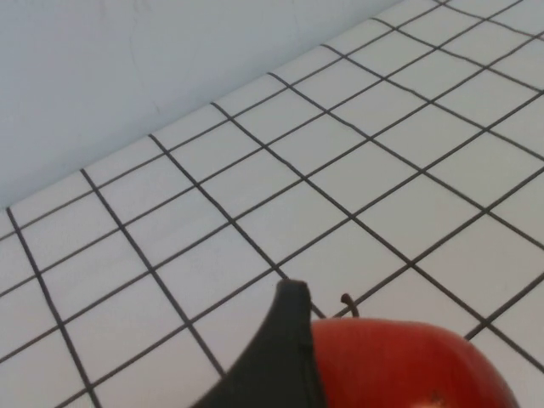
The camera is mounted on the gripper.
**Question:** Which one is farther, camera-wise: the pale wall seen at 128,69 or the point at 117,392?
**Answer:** the pale wall seen at 128,69

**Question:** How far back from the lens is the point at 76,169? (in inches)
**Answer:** approximately 12.9in

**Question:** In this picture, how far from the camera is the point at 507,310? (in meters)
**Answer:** approximately 0.211m

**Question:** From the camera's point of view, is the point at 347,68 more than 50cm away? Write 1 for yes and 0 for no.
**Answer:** 0

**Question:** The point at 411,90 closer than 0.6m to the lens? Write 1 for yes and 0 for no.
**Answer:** 1

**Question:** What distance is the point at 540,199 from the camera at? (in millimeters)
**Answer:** approximately 250mm

